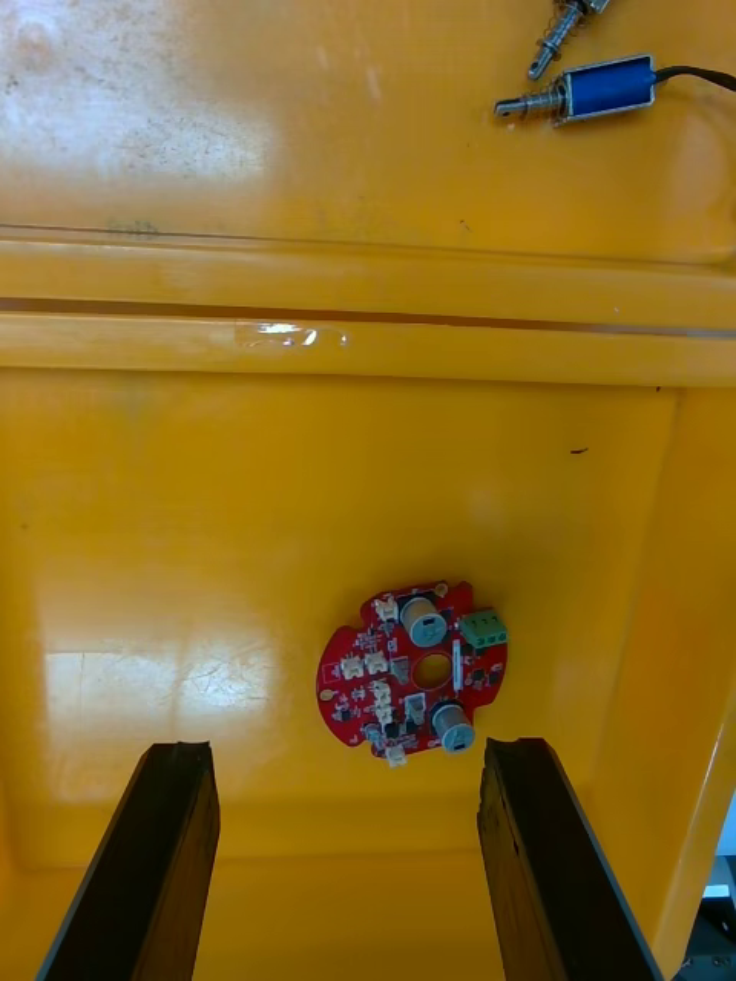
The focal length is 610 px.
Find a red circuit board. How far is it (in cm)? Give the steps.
Position in the image: (356, 682)
Endpoints: (329, 728), (461, 630)
Size in pixels = sqrt((461 - 329)**2 + (728 - 630)**2) = 164 px
Real size ~ 7.4 cm
Depth = focal length * real size / size in pixels = 610 * 7.4 / 164 = 27.5 cm
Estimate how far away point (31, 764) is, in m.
0.283
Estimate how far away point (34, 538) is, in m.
0.245
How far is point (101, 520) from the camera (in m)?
0.245
